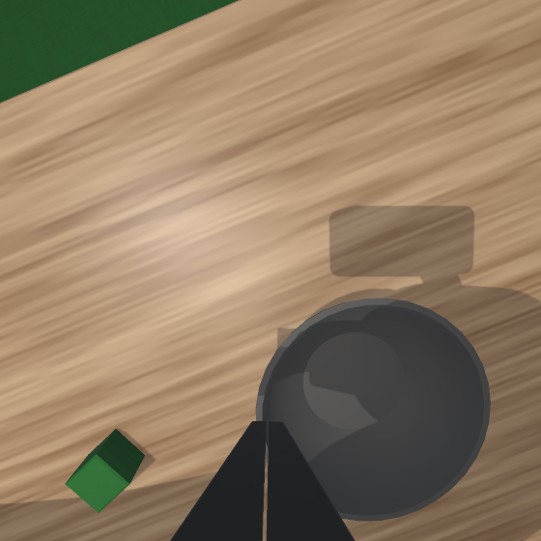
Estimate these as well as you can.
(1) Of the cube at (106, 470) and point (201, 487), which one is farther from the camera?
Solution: point (201, 487)
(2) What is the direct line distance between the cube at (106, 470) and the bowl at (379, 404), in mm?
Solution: 147
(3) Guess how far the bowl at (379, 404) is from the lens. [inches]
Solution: 7.1
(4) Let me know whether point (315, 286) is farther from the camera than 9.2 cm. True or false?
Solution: True.
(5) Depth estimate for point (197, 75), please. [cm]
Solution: 16.2
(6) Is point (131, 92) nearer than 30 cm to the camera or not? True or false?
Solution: True.
